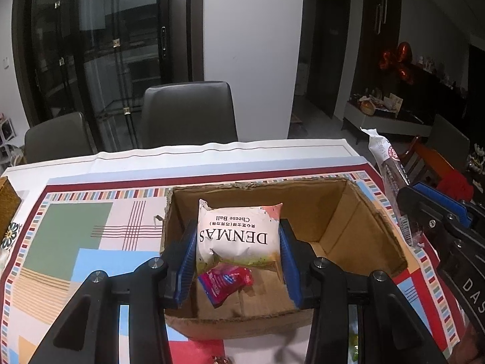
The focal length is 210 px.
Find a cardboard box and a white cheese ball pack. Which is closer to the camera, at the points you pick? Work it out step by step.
Cardboard box: at (330, 214), depth: about 28.5 cm
White cheese ball pack: at (243, 236), depth: about 9.7 cm
Depths: 9.7 < 28.5
Closer: white cheese ball pack
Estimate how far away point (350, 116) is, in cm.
212.5
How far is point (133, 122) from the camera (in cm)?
137.8
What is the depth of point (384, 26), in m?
1.467
